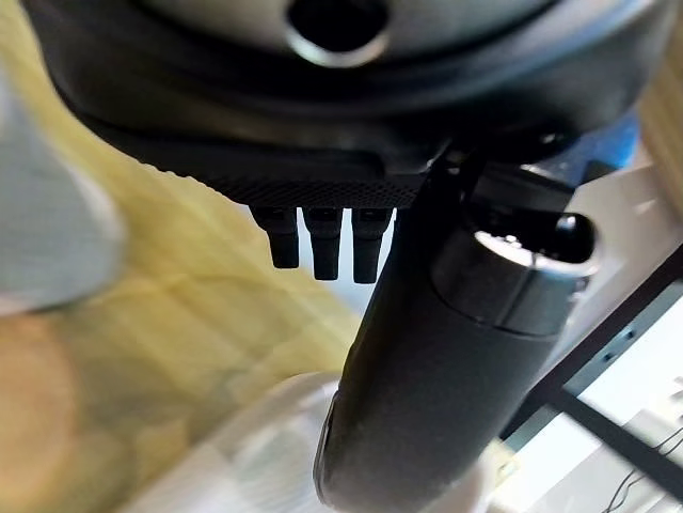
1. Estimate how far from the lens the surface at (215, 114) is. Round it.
approx. 0.05 m
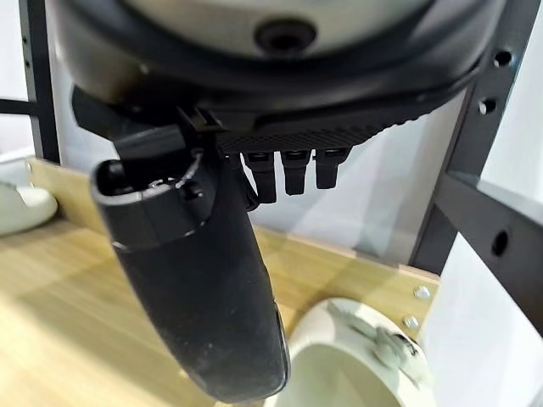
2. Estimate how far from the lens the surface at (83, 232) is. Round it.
approx. 0.44 m
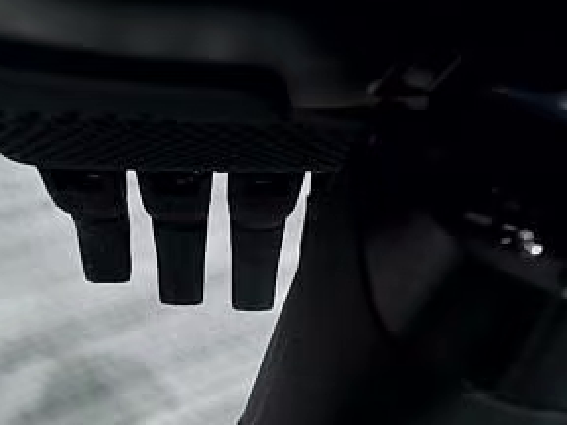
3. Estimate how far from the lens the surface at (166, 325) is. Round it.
approx. 0.55 m
